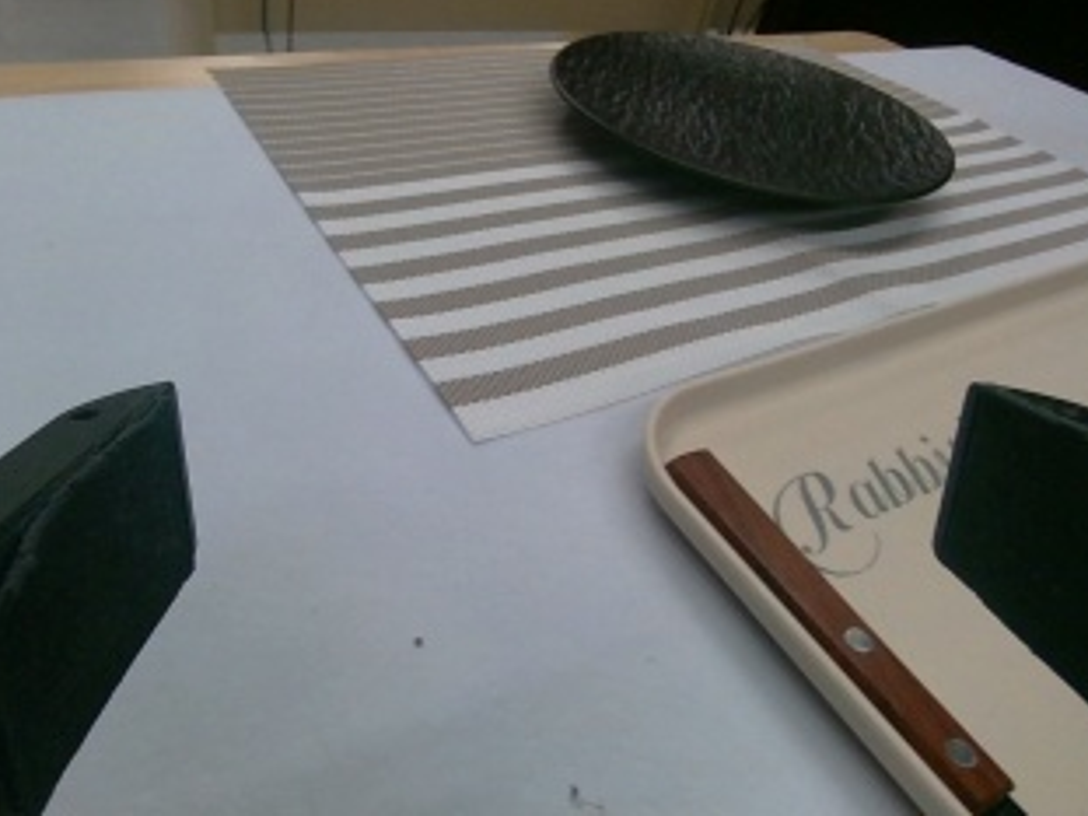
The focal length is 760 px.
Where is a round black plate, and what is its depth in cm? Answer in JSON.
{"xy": [753, 117], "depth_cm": 42.1}
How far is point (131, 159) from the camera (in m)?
0.314
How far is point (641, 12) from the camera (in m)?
1.803
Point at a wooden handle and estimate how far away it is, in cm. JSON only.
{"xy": [949, 751], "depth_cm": 15.3}
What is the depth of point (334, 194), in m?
0.312
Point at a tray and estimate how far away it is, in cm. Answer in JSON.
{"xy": [823, 422], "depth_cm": 24.0}
